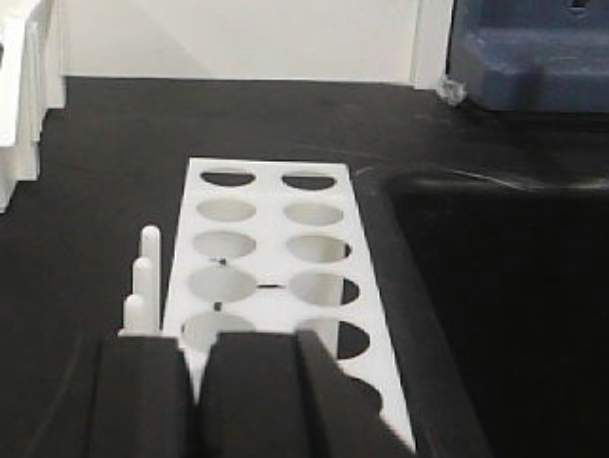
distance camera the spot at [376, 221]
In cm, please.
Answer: Maybe 58.1 cm.
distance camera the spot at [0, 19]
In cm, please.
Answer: Maybe 69.3 cm.
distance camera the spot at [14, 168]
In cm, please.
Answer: Maybe 56.8 cm.
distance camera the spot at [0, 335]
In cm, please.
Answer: Maybe 44.6 cm.
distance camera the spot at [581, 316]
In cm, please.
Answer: Maybe 68.6 cm.
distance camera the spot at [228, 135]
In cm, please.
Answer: Maybe 69.1 cm.
